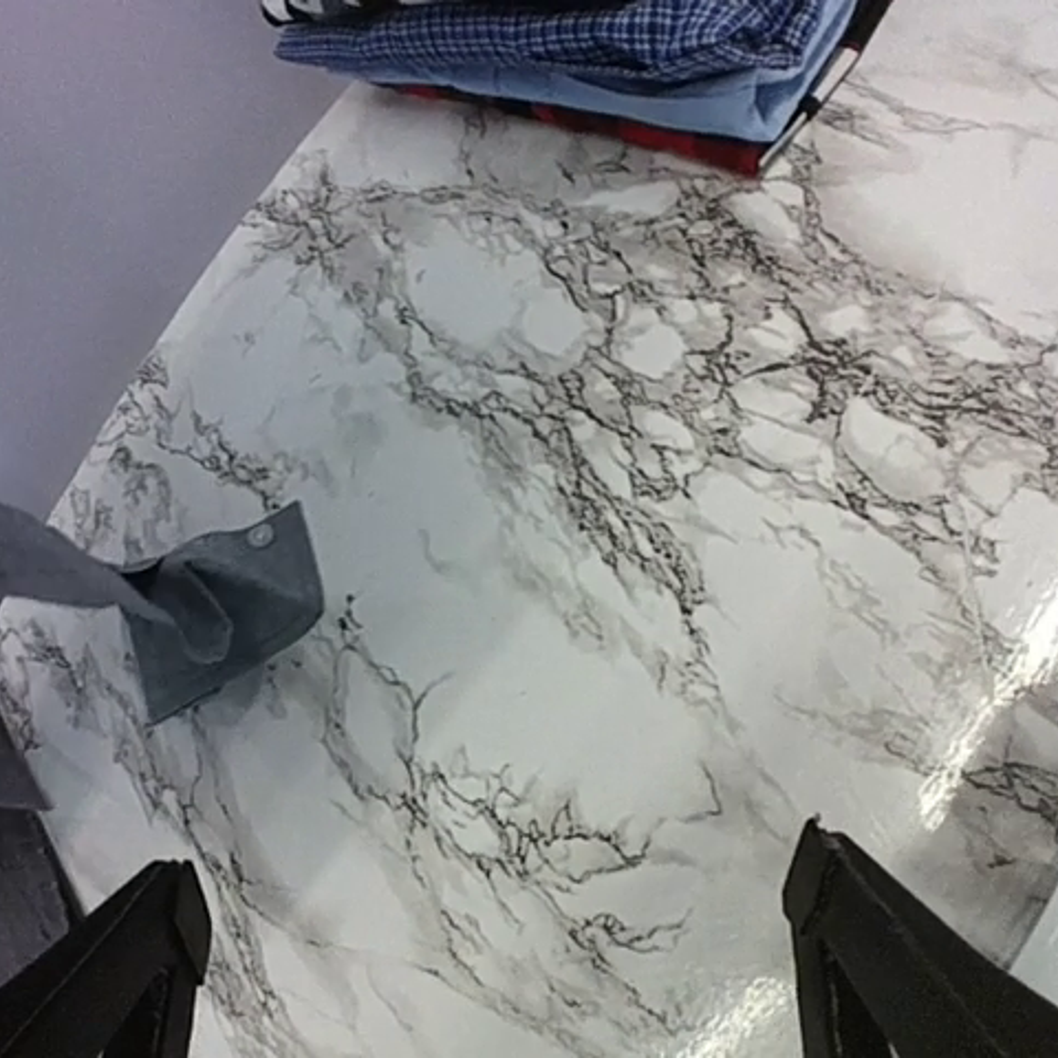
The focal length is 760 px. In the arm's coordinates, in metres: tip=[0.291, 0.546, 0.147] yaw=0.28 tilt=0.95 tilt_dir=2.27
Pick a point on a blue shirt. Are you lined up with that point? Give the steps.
Blue shirt: at (646, 42)
Spot straight below the gripper: (703, 850)
Error right in the image ≈ 0.036 m (measured parallel to the ground, though from here the point appears left of the landing spot)
Error up in the image ≈ 0.240 m
Image right, in the arm's axes = (cos(yaw), sin(yaw)) = (cos(0.28), sin(0.28)) = (0.961, 0.276)
Image up, in the arm's axes = (-sin(yaw), cos(yaw)) = (-0.276, 0.961)
Move = error right × image right + error up × image up = 0.036 × (0.961, 0.276) + 0.240 × (-0.276, 0.961) = (-0.032, 0.241) m
Target = tip + move = (0.291, 0.546) + (-0.032, 0.241) = (0.259, 0.787) m
Length of the move = √((-0.032)² + 0.241²) = 0.243 m
Lined up (within 0.02 m)? 0.243 ≥ 0.02, so no
